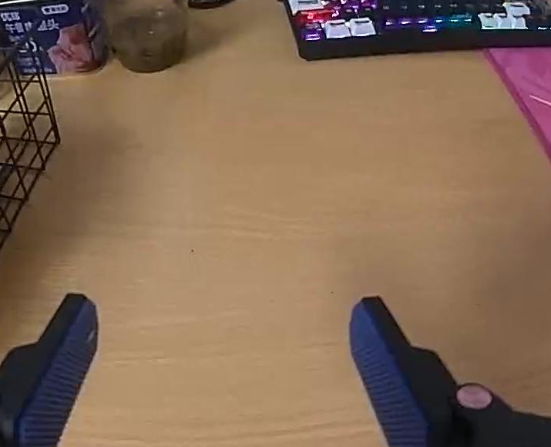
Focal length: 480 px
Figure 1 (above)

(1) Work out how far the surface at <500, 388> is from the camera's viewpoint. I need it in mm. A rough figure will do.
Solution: approximately 244 mm
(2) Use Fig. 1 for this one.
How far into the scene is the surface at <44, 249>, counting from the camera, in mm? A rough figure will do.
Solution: approximately 291 mm
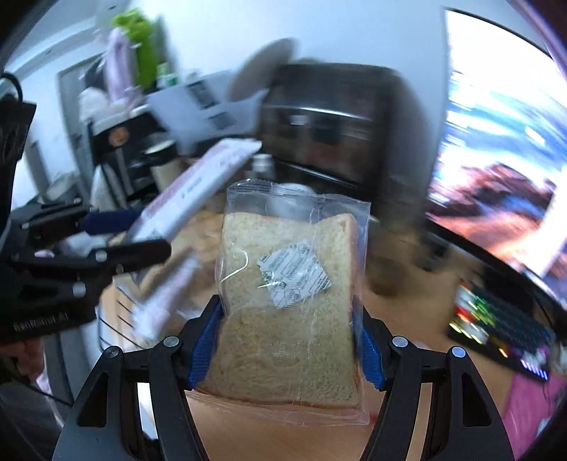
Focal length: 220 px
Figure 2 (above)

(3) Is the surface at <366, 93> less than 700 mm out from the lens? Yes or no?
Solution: yes
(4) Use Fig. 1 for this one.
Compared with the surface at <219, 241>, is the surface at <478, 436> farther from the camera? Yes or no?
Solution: no
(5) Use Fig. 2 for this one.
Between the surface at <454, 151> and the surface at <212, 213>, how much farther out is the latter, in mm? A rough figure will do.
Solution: approximately 311 mm
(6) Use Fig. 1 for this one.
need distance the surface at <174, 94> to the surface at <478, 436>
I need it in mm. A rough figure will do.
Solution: approximately 361 mm
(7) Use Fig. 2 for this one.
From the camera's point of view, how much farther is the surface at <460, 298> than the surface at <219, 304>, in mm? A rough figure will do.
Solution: approximately 148 mm
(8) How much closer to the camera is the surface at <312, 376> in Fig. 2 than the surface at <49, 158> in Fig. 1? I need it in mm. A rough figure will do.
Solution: 249 mm
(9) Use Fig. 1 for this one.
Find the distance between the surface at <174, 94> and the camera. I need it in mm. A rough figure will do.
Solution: approximately 378 mm
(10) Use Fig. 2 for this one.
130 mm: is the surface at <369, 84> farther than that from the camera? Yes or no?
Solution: yes
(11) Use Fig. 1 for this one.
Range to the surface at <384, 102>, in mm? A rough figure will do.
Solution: approximately 375 mm
